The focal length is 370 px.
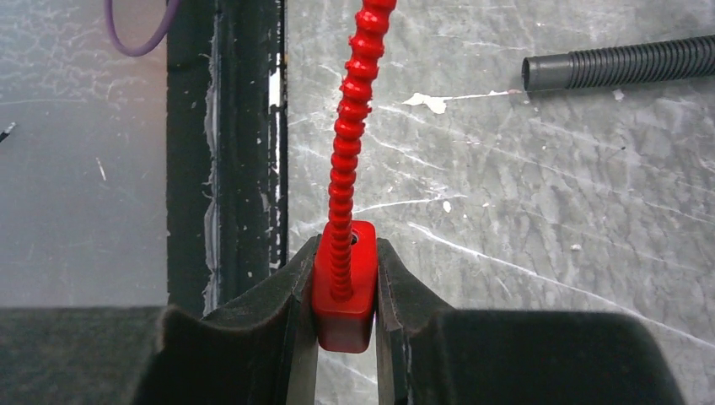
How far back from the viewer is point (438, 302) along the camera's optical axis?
0.273 ft

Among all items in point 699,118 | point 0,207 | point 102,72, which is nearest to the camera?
point 699,118

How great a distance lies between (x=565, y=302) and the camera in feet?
0.854

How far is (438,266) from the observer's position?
28.4 cm

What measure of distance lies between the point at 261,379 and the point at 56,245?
17.49 inches

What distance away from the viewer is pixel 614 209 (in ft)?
0.835

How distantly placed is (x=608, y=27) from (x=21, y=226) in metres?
0.584

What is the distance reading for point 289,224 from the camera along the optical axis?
31.6 centimetres

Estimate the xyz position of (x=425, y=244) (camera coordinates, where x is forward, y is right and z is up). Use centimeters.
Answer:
(28.7, 4.8, -3.4)

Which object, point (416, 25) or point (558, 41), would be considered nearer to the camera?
point (558, 41)

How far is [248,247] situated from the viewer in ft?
1.063

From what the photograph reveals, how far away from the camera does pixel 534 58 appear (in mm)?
250

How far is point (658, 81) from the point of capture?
0.250 m

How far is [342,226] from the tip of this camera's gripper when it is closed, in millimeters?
65

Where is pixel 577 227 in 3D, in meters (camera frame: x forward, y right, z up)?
(0.260, 0.152, -0.019)

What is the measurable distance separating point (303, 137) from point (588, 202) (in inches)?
8.93

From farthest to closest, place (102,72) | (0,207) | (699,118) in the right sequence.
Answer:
(0,207) → (102,72) → (699,118)

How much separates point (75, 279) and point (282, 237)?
0.781 feet

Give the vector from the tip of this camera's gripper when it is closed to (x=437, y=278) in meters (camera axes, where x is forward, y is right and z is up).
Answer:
(0.134, 0.062, -0.041)

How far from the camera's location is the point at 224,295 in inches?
12.90

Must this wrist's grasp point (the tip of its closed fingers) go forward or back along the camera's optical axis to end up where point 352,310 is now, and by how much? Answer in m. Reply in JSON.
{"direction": "back", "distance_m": 0.047}

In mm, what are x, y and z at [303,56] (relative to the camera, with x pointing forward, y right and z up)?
(319, -53, 126)

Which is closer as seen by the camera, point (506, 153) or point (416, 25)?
point (506, 153)

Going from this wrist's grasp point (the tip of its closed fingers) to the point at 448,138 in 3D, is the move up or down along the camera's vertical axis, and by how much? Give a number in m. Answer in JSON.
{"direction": "up", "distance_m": 0.067}

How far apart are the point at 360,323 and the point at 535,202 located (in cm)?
21.0

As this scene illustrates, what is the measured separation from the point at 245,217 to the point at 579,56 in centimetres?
28.6
